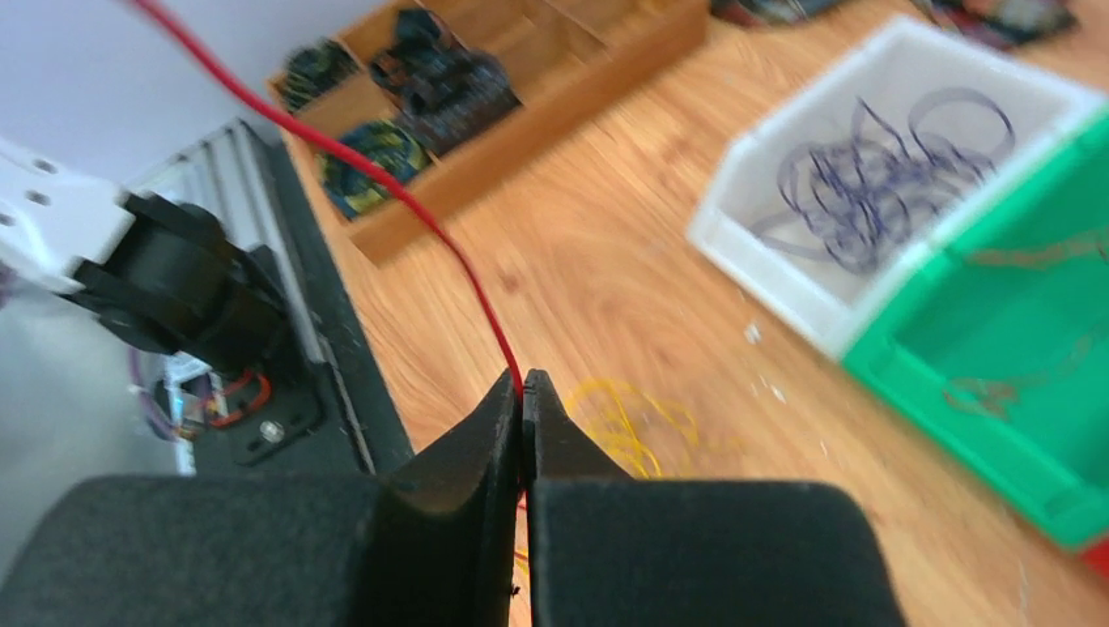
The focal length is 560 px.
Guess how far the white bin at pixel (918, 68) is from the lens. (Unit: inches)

Around 13.4 inches.

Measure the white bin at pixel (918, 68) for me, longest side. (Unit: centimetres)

That's around 18.7 centimetres.

